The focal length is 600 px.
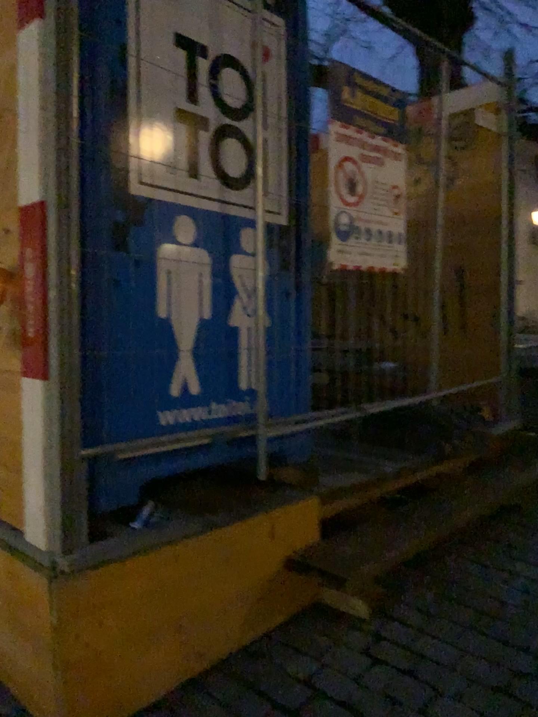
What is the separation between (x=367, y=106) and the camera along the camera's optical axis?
270cm

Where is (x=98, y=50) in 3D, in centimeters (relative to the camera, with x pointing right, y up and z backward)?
(-52, 92, -182)

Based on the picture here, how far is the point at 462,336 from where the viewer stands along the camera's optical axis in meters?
3.92

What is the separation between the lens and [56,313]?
1.69 m

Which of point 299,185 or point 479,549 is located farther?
point 479,549

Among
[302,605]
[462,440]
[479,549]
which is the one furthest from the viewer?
[462,440]

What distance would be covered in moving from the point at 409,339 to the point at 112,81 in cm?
294

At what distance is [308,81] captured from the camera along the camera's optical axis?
250 centimetres

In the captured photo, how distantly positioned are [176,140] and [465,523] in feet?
7.33

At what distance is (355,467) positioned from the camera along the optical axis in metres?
2.92

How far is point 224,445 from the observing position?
7.64ft

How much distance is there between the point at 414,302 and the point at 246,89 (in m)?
2.32

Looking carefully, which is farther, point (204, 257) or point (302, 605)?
point (302, 605)

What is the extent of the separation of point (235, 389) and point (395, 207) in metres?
1.30

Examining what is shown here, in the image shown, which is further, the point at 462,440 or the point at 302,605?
the point at 462,440

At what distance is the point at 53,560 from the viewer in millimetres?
1687

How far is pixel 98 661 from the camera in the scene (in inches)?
67.7

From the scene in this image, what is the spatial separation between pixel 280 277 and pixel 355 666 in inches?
56.8

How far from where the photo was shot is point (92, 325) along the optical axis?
1.85 metres

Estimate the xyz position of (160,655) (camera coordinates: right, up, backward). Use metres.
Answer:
(-0.34, -0.96, -1.87)

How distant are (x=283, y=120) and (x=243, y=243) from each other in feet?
1.87

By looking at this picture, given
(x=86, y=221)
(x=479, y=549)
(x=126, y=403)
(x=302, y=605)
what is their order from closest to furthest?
(x=86, y=221)
(x=126, y=403)
(x=302, y=605)
(x=479, y=549)

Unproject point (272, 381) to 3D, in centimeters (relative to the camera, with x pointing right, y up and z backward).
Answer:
(2, -12, -245)
